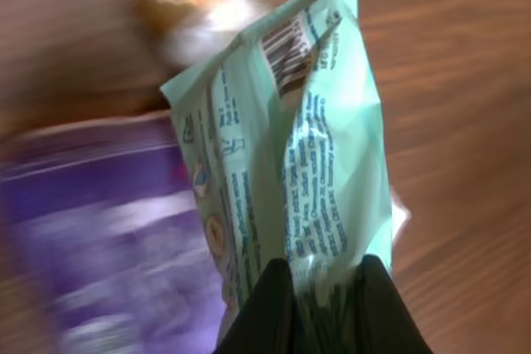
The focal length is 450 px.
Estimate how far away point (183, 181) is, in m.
0.181
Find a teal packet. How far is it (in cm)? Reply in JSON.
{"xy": [277, 115], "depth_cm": 9.9}
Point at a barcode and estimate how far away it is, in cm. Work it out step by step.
Position in the image: (286, 44)
Edge pixels: (269, 62), (310, 46)
Apparent span = sqrt((310 - 269)^2 + (62 - 46)^2) = 44 px
True span: about 1.0 cm
Depth = focal length * true span / apparent span = 450 * 1.0 / 44 = 10.2 cm
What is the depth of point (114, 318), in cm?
19.0
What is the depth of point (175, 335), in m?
0.200
